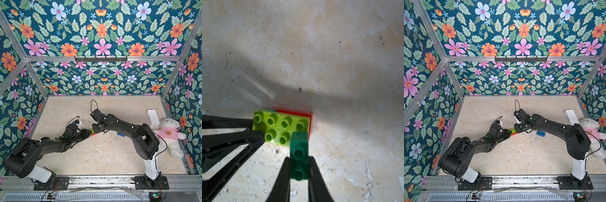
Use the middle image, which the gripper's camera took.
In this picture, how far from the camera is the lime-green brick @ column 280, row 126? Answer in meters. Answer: 0.122
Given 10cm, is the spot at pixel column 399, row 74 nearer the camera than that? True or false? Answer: false
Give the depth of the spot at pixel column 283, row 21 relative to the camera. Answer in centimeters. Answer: 16.7
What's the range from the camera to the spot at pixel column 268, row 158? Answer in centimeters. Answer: 17.6
